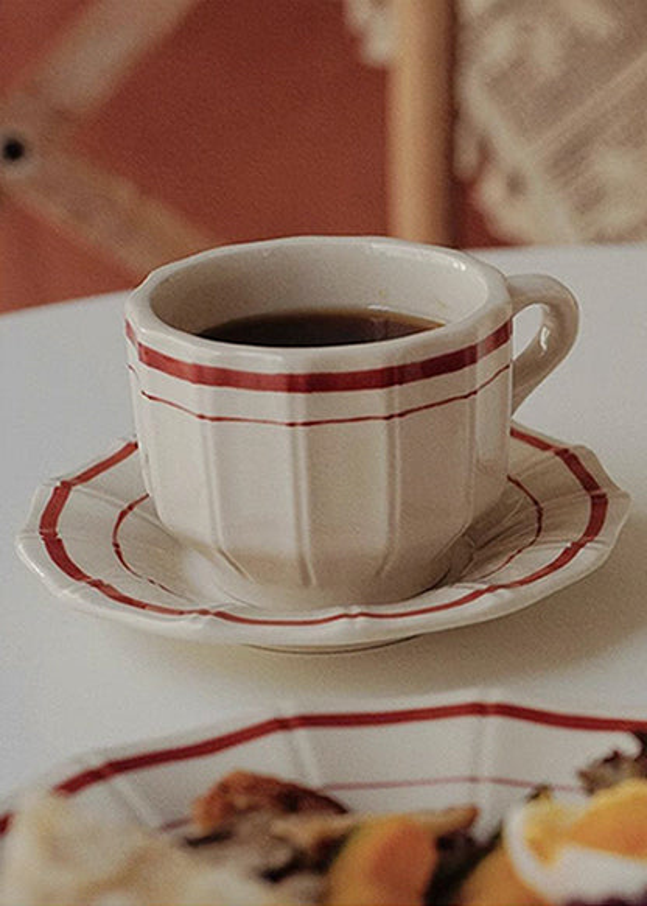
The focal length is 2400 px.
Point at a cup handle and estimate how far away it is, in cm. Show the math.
Pixel: (546, 333)
Opposite edges: (514, 410), (549, 277)
Size in pixels = sqrt((549 - 514)^2 + (410 - 277)^2) = 138 px
Actual size ≈ 3.5 cm
Depth = focal length * actual size / size in pixels = 2400 * 3.5 / 138 = 60.9 cm
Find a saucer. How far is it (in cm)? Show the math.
Pixel: (185, 593)
Opposite edges: (31, 565), (615, 537)
Size in pixels = sqrt((615 - 31)^2 + (565 - 537)^2) = 585 px
Actual size ≈ 14.2 cm
Depth = focal length * actual size / size in pixels = 2400 * 14.2 / 585 = 58.3 cm
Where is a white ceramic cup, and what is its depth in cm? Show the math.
Pixel: (332, 414)
Opposite edges: (142, 464), (571, 343)
Size in pixels = sqrt((571 - 142)^2 + (464 - 343)^2) = 446 px
Actual size ≈ 10.4 cm
Depth = focal length * actual size / size in pixels = 2400 * 10.4 / 446 = 56.0 cm
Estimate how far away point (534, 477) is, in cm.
62.0
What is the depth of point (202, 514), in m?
0.564
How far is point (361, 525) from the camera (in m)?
0.558
